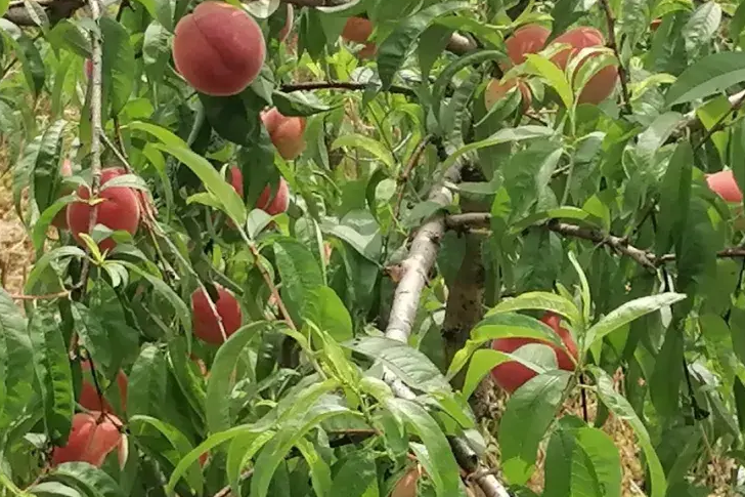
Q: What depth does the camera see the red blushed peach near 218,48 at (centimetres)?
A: 137 cm
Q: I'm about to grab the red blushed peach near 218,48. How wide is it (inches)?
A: 3 in
